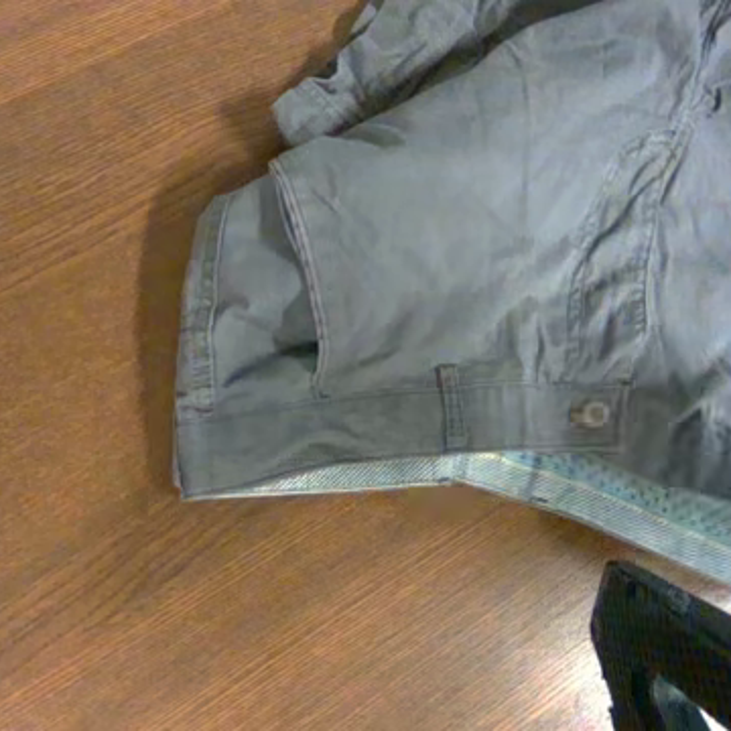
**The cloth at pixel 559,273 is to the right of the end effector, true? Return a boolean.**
true

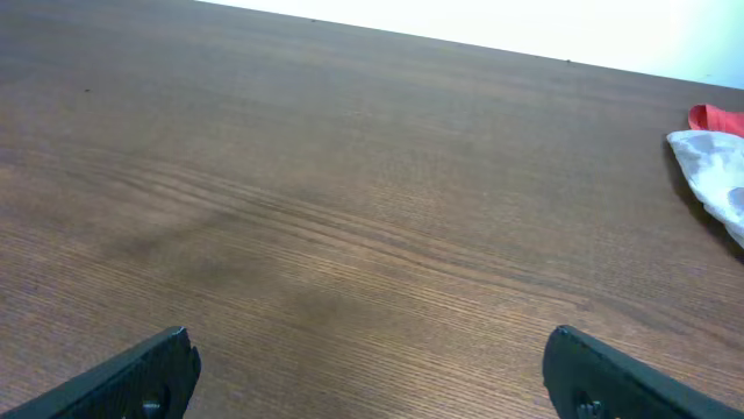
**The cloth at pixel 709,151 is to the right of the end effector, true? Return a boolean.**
true

